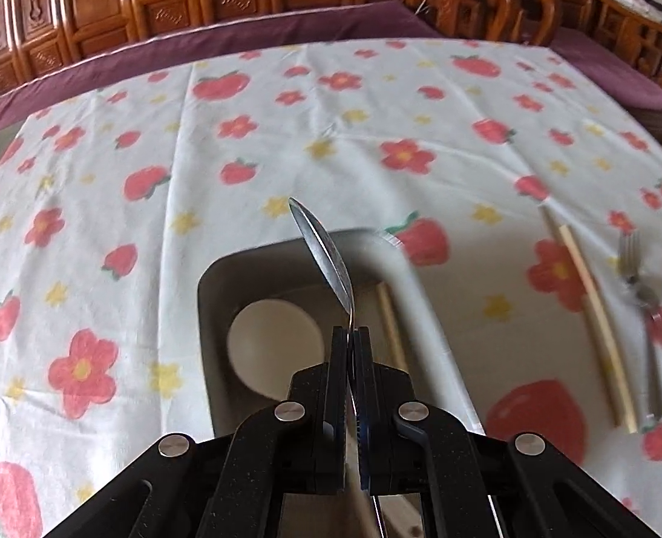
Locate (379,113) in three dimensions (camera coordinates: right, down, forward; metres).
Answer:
(0.054, -0.176, 0.394)

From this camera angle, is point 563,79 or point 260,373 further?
point 563,79

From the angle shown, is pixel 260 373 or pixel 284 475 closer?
pixel 284 475

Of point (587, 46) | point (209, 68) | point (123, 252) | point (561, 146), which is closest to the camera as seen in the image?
point (123, 252)

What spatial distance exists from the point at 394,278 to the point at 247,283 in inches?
3.66

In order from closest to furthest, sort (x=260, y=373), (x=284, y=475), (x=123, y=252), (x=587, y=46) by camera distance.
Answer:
(x=284, y=475) → (x=260, y=373) → (x=123, y=252) → (x=587, y=46)

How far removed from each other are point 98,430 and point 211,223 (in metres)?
0.189

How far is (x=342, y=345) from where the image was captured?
113mm

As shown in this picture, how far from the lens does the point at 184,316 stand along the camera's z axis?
0.252 meters

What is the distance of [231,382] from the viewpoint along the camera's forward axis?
0.705ft

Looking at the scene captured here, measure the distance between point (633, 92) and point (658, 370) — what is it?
97.0 cm

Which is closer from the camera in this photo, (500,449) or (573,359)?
(500,449)

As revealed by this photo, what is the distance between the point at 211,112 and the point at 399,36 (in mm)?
637

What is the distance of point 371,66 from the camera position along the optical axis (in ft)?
1.530

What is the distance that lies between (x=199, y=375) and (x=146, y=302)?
0.076 metres

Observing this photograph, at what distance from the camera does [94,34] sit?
850 mm

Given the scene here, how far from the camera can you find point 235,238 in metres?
0.292

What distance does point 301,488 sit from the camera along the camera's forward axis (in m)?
0.069

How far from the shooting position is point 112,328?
0.806 feet

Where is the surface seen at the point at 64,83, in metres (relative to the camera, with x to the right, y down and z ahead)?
(-0.780, -0.511, 0.767)

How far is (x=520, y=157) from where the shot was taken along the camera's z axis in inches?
13.86

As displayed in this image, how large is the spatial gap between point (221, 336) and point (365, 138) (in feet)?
0.827

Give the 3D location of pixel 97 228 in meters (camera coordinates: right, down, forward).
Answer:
(-0.222, -0.035, 0.302)
